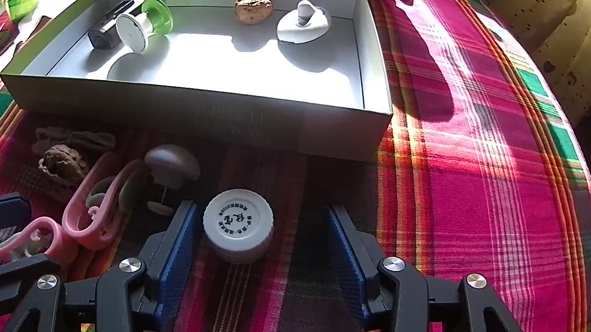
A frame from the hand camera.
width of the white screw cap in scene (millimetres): 27
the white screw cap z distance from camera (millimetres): 105
